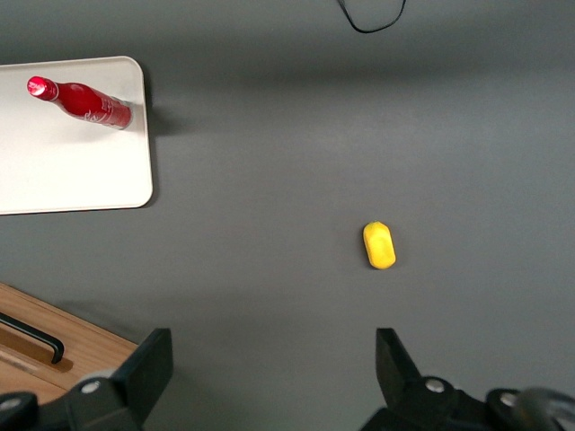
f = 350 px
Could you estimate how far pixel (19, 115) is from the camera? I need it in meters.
0.627 m
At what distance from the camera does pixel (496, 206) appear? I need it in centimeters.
60.0 cm
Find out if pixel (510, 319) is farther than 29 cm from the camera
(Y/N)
Y
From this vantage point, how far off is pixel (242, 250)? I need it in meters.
0.629 m
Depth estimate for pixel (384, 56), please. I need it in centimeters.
58.8 cm
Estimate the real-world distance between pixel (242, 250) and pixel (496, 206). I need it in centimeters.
45.5 cm
